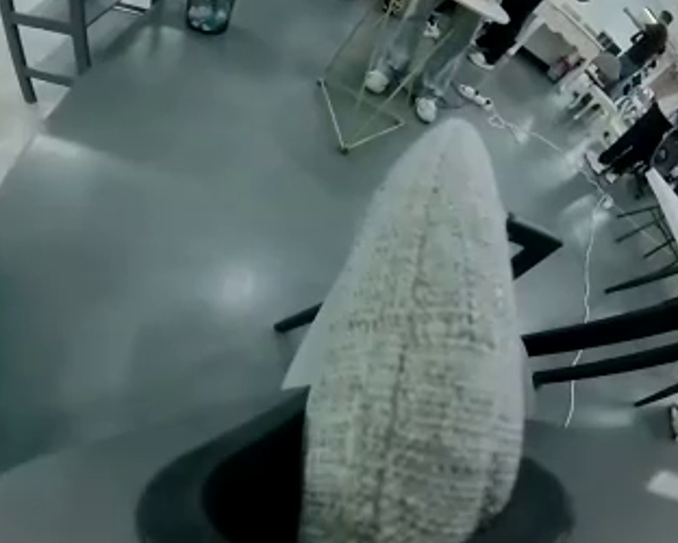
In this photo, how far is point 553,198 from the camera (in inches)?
69.44

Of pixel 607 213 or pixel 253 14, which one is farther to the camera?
pixel 607 213

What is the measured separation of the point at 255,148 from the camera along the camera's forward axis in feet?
3.334

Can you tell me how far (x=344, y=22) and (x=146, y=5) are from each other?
111.2cm

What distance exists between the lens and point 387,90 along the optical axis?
4.806 ft

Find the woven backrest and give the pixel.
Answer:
(418,357)

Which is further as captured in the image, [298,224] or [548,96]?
[548,96]

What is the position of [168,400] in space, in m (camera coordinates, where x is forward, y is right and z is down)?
(0.668, -0.373, 0.291)

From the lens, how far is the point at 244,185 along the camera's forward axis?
948 mm

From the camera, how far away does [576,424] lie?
3.692ft

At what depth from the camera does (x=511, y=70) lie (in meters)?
2.579

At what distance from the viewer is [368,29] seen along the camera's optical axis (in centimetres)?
171.1

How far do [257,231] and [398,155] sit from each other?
0.719 meters

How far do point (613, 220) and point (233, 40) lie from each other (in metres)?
2.827

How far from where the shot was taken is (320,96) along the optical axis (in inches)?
49.36

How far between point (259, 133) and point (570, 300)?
1.590m

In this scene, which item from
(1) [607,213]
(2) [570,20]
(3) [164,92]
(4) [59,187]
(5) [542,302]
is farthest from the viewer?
(2) [570,20]

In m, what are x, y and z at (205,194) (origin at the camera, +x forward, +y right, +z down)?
(0.885, -0.384, -0.215)
